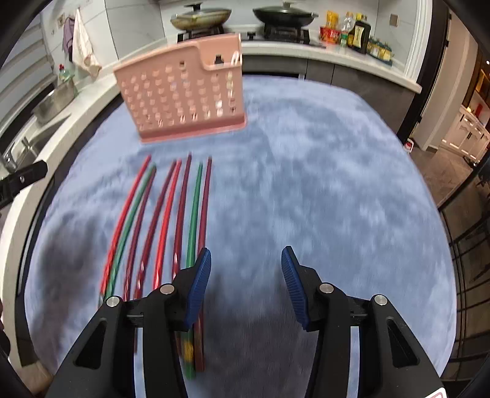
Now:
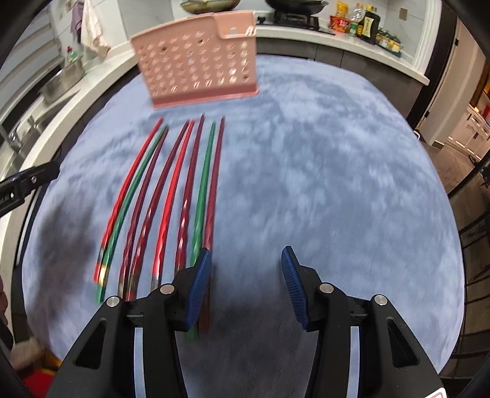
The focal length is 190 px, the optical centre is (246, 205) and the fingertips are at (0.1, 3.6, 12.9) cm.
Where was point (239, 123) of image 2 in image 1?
[226, 164]
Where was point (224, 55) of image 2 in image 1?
[209, 87]
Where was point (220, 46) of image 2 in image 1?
[204, 78]
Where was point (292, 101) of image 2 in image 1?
[281, 134]
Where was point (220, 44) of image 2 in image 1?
[204, 76]
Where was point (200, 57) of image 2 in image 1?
[184, 90]
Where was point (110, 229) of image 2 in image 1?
[107, 276]
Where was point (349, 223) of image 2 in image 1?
[337, 270]
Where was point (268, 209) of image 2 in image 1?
[255, 261]
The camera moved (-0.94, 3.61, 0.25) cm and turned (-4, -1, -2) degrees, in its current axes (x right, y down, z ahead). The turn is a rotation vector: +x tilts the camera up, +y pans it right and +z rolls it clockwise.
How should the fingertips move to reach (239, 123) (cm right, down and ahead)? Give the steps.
In image 1: (226, 164)
Lens distortion: too large to triangulate
Depth ≈ 22.5 cm
Right of the camera ≈ -0.9 cm
Down from the camera ≈ -10.4 cm
Offset = (right, down, depth) - fingertips = (-0.9, -10.4, 22.5) - (0.1, 3.6, 12.9) = (-1.0, -14.0, 9.6) cm
Between the fingers? no
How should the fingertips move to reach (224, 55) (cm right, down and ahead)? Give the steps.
In image 1: (209, 87)
Lens distortion: too large to triangulate
Depth ≈ 20.2 cm
Right of the camera ≈ -3.0 cm
Down from the camera ≈ -20.9 cm
Offset = (right, down, depth) - fingertips = (-3.0, -20.9, 20.2) - (0.1, 3.6, 12.9) = (-3.1, -24.5, 7.3) cm
Between the fingers? no
